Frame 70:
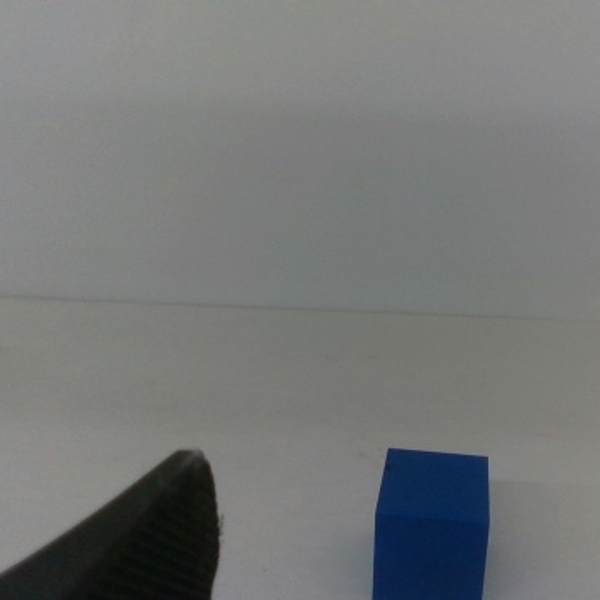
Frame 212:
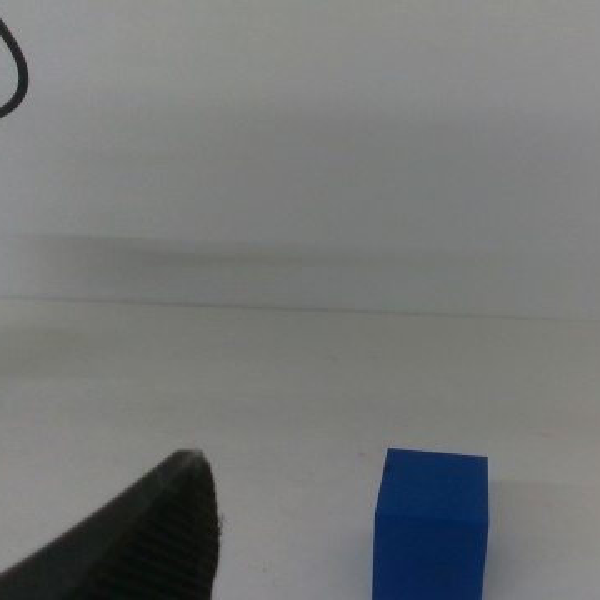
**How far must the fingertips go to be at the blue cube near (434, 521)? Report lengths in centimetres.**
21.1 centimeters.

